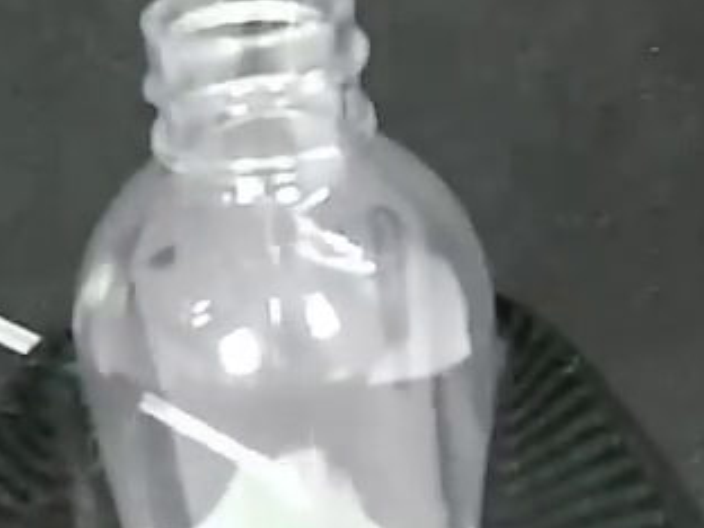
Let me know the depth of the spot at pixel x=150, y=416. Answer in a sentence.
It's 11.4 cm away.
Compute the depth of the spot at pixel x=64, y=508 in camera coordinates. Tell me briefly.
Looks like 10.0 cm.
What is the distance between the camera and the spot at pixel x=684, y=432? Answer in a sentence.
I'd say 19.5 cm.
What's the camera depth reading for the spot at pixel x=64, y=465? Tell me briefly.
10.5 cm.
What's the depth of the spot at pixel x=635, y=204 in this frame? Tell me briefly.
16.5 cm from the camera.
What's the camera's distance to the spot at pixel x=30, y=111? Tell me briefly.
13.5 cm.
